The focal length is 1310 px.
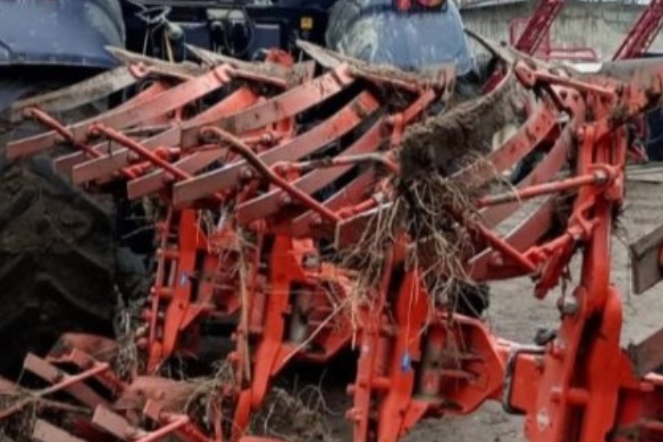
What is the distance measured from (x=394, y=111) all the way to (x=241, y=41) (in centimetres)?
219

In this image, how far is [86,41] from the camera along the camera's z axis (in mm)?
5094

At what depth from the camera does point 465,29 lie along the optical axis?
492cm

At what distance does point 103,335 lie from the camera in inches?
198

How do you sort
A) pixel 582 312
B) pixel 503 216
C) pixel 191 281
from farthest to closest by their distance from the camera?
pixel 191 281 > pixel 503 216 > pixel 582 312

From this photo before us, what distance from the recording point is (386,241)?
9.54ft

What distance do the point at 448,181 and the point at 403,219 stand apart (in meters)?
0.14

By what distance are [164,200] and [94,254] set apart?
65 cm

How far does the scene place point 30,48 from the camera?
16.3 ft

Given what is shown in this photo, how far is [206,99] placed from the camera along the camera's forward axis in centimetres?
481

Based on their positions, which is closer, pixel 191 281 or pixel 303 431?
pixel 303 431

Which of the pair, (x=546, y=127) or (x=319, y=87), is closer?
(x=546, y=127)

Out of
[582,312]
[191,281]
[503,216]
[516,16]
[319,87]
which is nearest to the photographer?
[582,312]

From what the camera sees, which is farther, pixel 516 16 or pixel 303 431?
pixel 516 16

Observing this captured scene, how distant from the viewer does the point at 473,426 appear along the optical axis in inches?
212

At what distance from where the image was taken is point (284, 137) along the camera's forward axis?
12.8 ft

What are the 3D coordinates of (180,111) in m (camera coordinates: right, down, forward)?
(-0.50, -0.36, 4.39)

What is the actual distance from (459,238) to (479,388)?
1.53ft

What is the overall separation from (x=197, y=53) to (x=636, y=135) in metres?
1.82

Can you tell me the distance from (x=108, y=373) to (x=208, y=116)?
3.91 ft

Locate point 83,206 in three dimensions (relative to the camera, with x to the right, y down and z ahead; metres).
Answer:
(-0.91, -0.05, 4.86)

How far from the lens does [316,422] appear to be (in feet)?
12.4

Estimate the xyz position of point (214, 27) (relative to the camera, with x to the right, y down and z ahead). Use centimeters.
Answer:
(-51, -84, 575)
